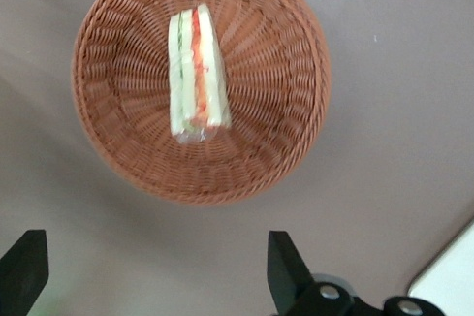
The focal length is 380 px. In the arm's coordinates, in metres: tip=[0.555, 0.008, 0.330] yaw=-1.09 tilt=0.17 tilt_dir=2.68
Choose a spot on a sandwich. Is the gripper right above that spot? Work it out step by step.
Sandwich: pixel (196, 75)
Spot straight below the gripper: (204, 115)
Offset right in the picture ≈ -0.011 m
Offset up in the picture ≈ 0.034 m
Picture right, in the arm's axes = (cos(yaw), sin(yaw)) = (cos(-1.09), sin(-1.09)) = (0.462, -0.887)
Picture up, in the arm's axes = (-sin(yaw), cos(yaw)) = (0.887, 0.462)
Move = offset right * picture right + offset up * picture up = -0.011 * (0.462, -0.887) + 0.034 * (0.887, 0.462) = (0.025, 0.025) m
Goal = tip + move = (0.555, 0.008) + (0.025, 0.025) = (0.580, 0.033) m
Distance to move = sqrt(0.025^2 + 0.025^2) = 0.035 m
Lined up (within 0.02 m)? 0.035 >= 0.02, so no
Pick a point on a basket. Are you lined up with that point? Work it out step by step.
Basket: pixel (283, 141)
Spot straight below the gripper: (204, 115)
Offset right in the picture ≈ 0.086 m
Offset up in the picture ≈ -0.054 m
Picture right, in the arm's axes = (cos(yaw), sin(yaw)) = (cos(-1.09), sin(-1.09)) = (0.462, -0.887)
Picture up, in the arm's axes = (-sin(yaw), cos(yaw)) = (0.887, 0.462)
Move = offset right * picture right + offset up * picture up = 0.086 * (0.462, -0.887) + (-0.054) * (0.887, 0.462) = (-0.008, -0.101) m
Goal = tip + move = (0.555, 0.008) + (-0.008, -0.101) = (0.547, -0.093) m
Distance to move = sqrt((-0.008)^2 + (-0.101)^2) = 0.101 m
Lined up (within 0.02 m)? 0.101 >= 0.02, so no
